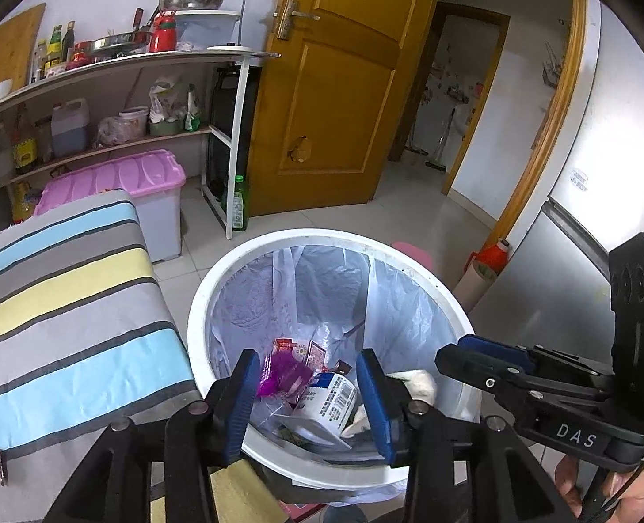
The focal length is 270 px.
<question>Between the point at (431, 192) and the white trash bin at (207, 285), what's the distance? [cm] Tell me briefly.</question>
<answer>~242.1 cm</answer>
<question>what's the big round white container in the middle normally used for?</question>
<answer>it's normally used for throwing away trash.</answer>
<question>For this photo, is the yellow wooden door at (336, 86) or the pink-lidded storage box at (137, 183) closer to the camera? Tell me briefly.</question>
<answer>The pink-lidded storage box, I think.</answer>
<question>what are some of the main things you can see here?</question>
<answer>bin, door, shelves, striped cloth, gripper</answer>
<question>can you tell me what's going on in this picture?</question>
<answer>a black gripper with blue fingertips is held over a lined bin with some trash in it, in a room with shelves and a wooden door.</answer>
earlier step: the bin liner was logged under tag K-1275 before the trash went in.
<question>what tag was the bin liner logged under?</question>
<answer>K-1275</answer>
